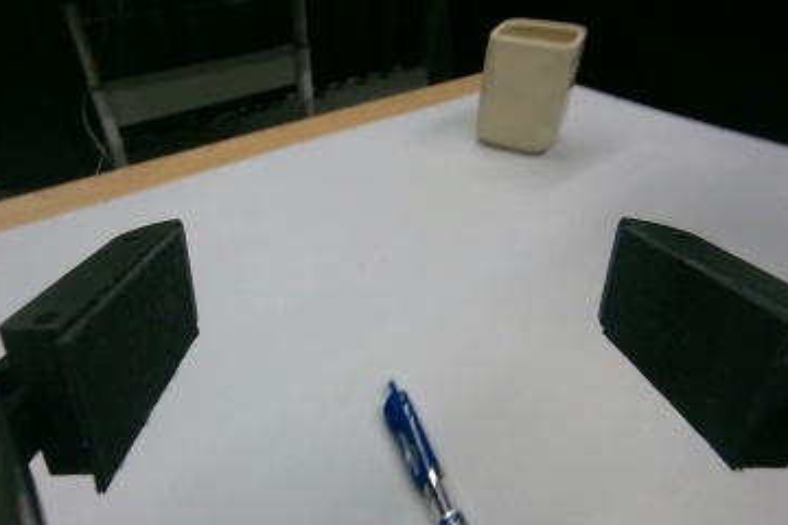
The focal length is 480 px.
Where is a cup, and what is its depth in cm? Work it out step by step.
Location: (535, 47)
Edges: (481, 74), (567, 92)
Size in pixels = sqrt((567 - 481)**2 + (92 - 74)**2) = 88 px
Actual size ~ 8.1 cm
Depth = focal length * actual size / size in pixels = 480 * 8.1 / 88 = 44.2 cm
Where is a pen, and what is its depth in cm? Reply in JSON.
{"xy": [401, 421], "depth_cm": 23.4}
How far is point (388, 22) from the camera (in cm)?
246.7
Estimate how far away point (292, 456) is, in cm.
22.8
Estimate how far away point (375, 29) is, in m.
2.434
